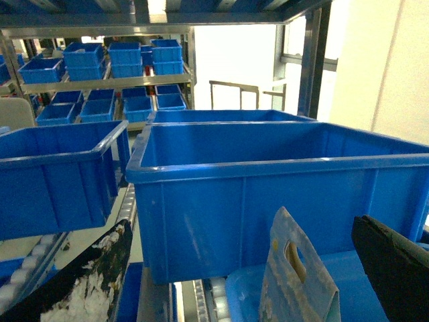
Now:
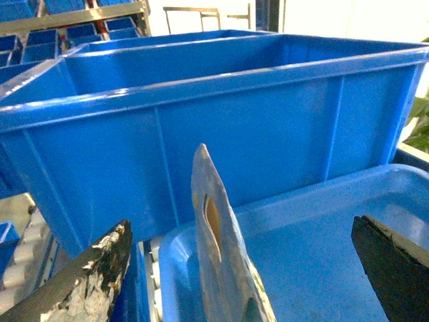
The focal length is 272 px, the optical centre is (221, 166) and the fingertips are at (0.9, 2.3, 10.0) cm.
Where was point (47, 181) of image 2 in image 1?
[163, 219]
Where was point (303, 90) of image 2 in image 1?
[345, 176]
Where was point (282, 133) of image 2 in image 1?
[329, 206]
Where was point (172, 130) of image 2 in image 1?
[250, 196]
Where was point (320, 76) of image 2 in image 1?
[359, 167]
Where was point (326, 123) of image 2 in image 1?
[362, 202]
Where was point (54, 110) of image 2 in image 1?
[183, 172]
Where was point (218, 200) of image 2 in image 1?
[300, 243]
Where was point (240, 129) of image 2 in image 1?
[297, 200]
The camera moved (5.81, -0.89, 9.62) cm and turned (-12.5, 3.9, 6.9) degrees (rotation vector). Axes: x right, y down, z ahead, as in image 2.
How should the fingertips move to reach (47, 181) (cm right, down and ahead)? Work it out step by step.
Same point in image 1: (163, 219)
Lens distortion: small
Without the rotation = (163, 219) rotated by (12.5, -3.9, -6.9) degrees = (148, 167)
Shift in x = 148 - 47 = 101 px
Pixels from centre = 148 - 221 = -73 px
Depth = (focal length * move right - pixels from centre * move ahead) / shift = (272 * 5.81 - (-73) * 9.62) / 101 = (1580.32 - (-702.26)) / 101 = 2282.58 / 101 = 22.6 cm
Right of the camera ≈ -14.7 cm
Down from the camera ≈ 1.3 cm
Offset = (right, down, depth) - fingertips = (-14.7, 1.3, 22.6) - (0.9, 2.3, 10.0) = (-15.6, -1.0, 12.6) cm
Would closing now pinch that exact spot? no
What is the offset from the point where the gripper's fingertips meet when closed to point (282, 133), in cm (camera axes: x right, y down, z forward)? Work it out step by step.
Same point in image 1: (329, 206)
Lens distortion: small
Without the rotation = (329, 206) rotated by (12.5, -3.9, -6.9) degrees = (308, 134)
Shift in x = 308 - 282 = 26 px
Pixels from centre = 308 - 221 = 87 px
Depth = (focal length * move right - pixels from centre * move ahead) / shift = (272 * 5.81 - 87 * 9.62) / 26 = (1580.32 - 836.94) / 26 = 743.38 / 26 = 28.6 cm
Right of the camera = (x - centre x) * depth / focal length = (282 - 221) * 28.6 / 272 = 6.4 cm
Down from the camera = (y - centre y) * depth / focal length = (133 - 166) * 28.6 / 272 = -3.5 cm
Offset = (right, down, depth) - fingertips = (6.4, -3.5, 28.6) - (0.9, 2.3, 10.0) = (5.5, -5.8, 18.6) cm
Would closing now pinch that exact spot? no
